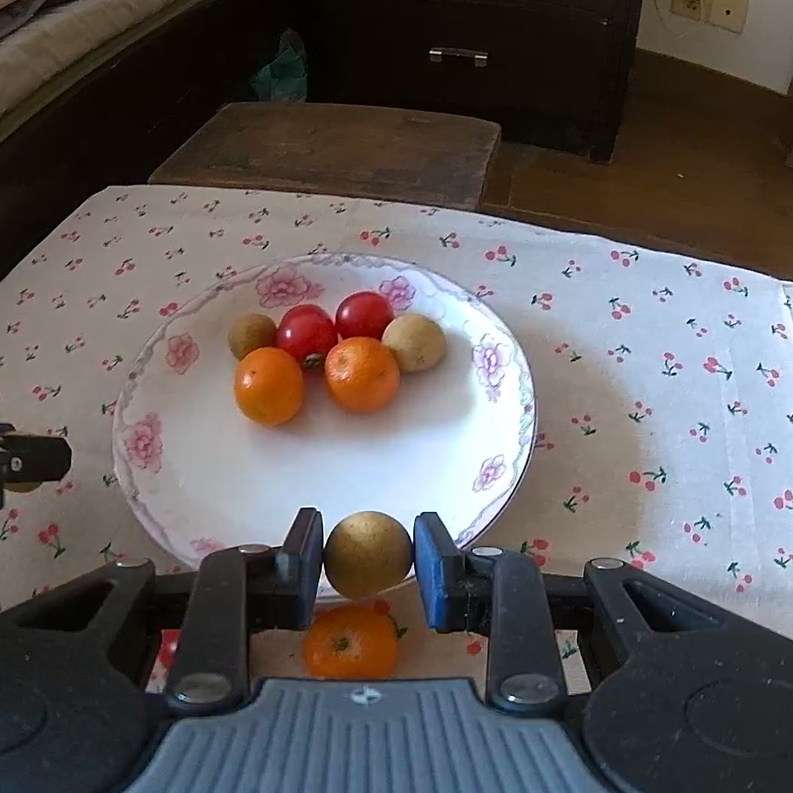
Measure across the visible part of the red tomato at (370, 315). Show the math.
True size: about 2.8 cm
Edges: (336, 315), (393, 315)
Apparent size = 393 - 336 = 57 px
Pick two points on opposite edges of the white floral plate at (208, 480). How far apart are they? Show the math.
True size: about 18.7 cm
Edges: (113, 420), (533, 389)
Apparent size = sqrt((533 - 113)^2 + (420 - 389)^2) = 421 px
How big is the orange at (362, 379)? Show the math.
True size: about 3.4 cm
Edges: (356, 337), (368, 412)
Apparent size = sqrt((368 - 356)^2 + (412 - 337)^2) = 76 px
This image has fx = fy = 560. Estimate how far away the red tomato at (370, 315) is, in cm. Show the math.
Distance = focal length * true size / apparent size = 560 * 2.8 / 57 = 27.5 cm
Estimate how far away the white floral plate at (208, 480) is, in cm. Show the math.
Distance = focal length * true size / apparent size = 560 * 18.7 / 421 = 24.9 cm
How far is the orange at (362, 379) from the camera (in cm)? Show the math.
Distance = focal length * true size / apparent size = 560 * 3.4 / 76 = 25.1 cm
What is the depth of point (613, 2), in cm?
61.5
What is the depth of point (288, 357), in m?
0.250
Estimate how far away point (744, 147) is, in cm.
91.8
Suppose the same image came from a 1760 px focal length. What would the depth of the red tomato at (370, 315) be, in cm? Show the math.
Distance = focal length * true size / apparent size = 1760 * 2.8 / 57 = 86.5 cm
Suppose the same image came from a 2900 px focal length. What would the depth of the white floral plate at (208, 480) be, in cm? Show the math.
Distance = focal length * true size / apparent size = 2900 * 18.7 / 421 = 128.8 cm
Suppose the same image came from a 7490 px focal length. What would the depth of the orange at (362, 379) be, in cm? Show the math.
Distance = focal length * true size / apparent size = 7490 * 3.4 / 76 = 335.1 cm
